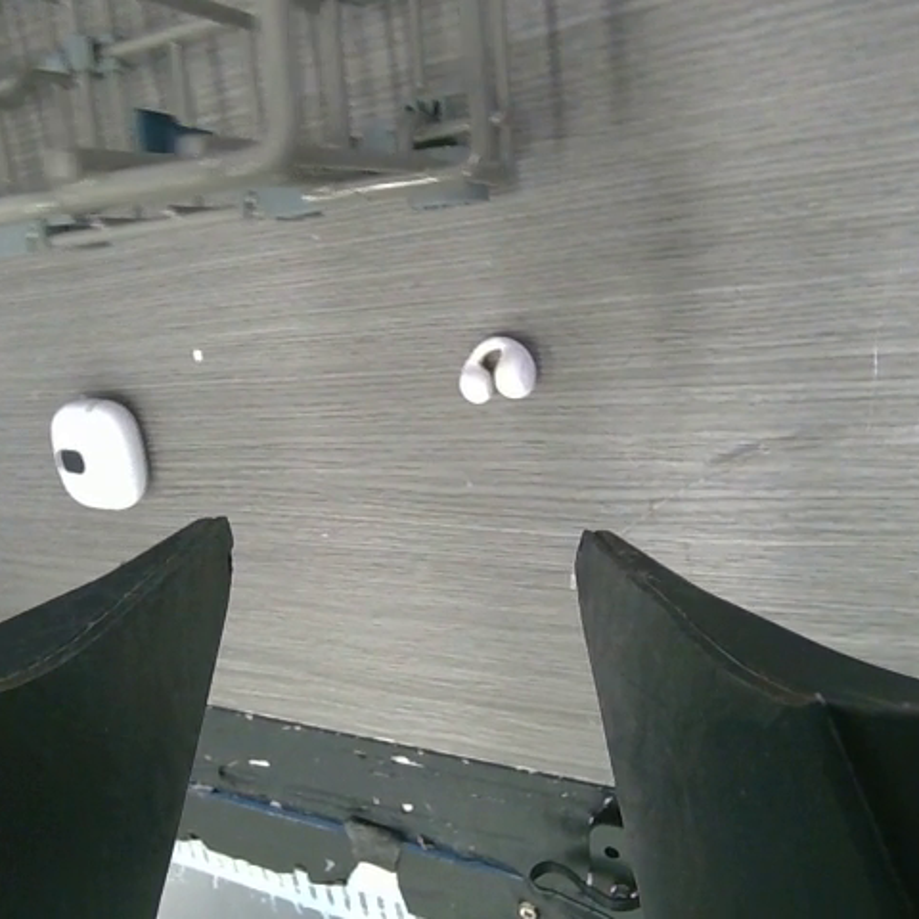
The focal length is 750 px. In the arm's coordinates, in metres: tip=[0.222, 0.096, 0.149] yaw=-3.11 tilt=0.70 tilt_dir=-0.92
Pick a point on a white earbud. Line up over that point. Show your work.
White earbud: pixel (498, 364)
Where the gripper would land: (573, 403)
Offset right in the image ≈ -0.027 m
Offset up in the image ≈ 0.013 m
Image right, in the arm's axes = (cos(yaw), sin(yaw)) = (cos(-3.11), sin(-3.11)) = (-1.000, -0.032)
Image up, in the arm's axes = (-sin(yaw), cos(yaw)) = (0.032, -1.000)
Move = offset right * image right + offset up * image up = -0.027 * (-1.000, -0.032) + 0.013 * (0.032, -1.000) = (0.027, -0.012) m
New position = tip + move = (0.222, 0.096) + (0.027, -0.012) = (0.249, 0.084) m
Length of the move = sqrt(0.027^2 + (-0.012)^2) = 0.030 m
Already lined up (within 0.02 m)? 0.030 >= 0.02, so no
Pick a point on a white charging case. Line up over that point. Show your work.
White charging case: pixel (94, 431)
Where the gripper would land: (573, 403)
Offset right in the image ≈ -0.212 m
Offset up in the image ≈ -0.032 m
Image right, in the arm's axes = (cos(yaw), sin(yaw)) = (cos(-3.11), sin(-3.11)) = (-1.000, -0.032)
Image up, in the arm's axes = (-sin(yaw), cos(yaw)) = (0.032, -1.000)
Move = offset right * image right + offset up * image up = -0.212 * (-1.000, -0.032) + (-0.032) * (0.032, -1.000) = (0.211, 0.039) m
New position = tip + move = (0.222, 0.096) + (0.211, 0.039) = (0.433, 0.135) m
Length of the move = sqrt(0.211^2 + 0.039^2) = 0.215 m
Already lined up (within 0.02 m)? 0.215 >= 0.02, so no
